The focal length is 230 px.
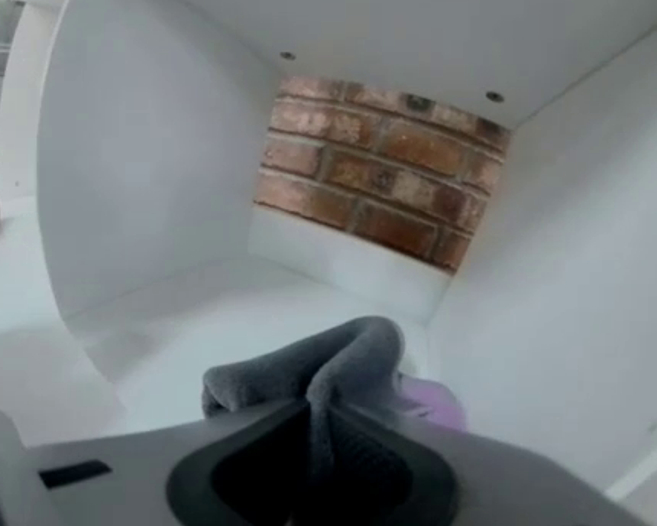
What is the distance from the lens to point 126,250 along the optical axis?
149 mm

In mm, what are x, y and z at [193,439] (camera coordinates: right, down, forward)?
(-43, 55, 54)

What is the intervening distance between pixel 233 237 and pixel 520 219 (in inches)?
11.26

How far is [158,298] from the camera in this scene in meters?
0.173

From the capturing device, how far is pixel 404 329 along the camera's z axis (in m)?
0.244

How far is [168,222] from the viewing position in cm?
18.2

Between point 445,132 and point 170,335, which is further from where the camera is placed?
point 445,132

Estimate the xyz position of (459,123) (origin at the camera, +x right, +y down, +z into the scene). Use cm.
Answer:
(17.3, -18.9, 26.5)

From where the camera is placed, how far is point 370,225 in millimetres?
337

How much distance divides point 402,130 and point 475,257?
0.675 ft

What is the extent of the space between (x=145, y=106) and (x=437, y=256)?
0.358 meters

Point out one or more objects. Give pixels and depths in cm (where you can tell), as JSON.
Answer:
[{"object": "shelf floor", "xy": [197, 301], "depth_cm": 18.8}, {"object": "cloth", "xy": [324, 358]}]

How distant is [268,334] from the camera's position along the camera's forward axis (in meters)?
0.181

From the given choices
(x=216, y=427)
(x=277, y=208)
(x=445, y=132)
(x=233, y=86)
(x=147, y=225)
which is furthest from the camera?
(x=277, y=208)

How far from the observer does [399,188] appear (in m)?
0.311

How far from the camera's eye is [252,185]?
0.276 metres

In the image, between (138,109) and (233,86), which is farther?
(233,86)

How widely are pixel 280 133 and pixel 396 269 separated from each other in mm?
277
